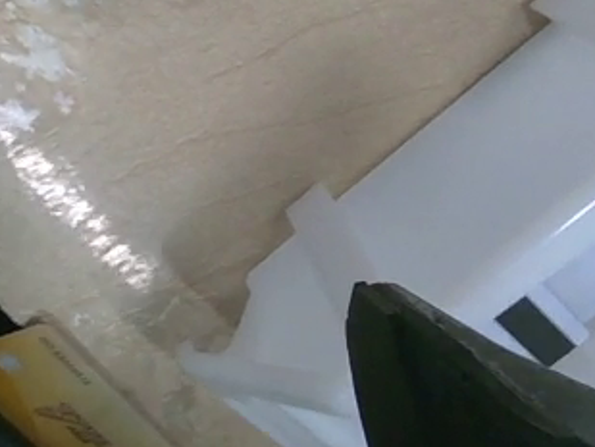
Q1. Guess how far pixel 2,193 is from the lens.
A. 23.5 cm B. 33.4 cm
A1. A.

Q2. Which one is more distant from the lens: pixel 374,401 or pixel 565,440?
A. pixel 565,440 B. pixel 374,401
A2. B.

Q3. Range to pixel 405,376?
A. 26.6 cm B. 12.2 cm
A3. B.

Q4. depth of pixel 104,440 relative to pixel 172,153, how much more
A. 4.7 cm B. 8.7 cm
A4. A.

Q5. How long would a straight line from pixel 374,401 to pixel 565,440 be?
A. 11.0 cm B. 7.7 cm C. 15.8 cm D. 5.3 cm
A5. D.

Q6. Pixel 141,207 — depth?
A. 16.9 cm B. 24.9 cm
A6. B.

